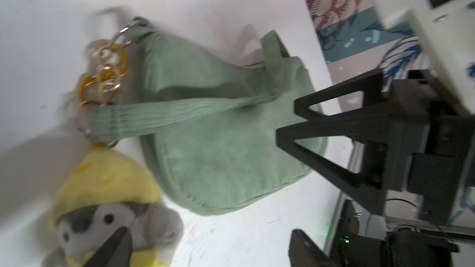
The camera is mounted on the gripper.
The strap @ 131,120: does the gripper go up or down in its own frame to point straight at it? up
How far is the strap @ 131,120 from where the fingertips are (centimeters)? 9 centimeters
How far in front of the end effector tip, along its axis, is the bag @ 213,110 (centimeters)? 10 centimeters
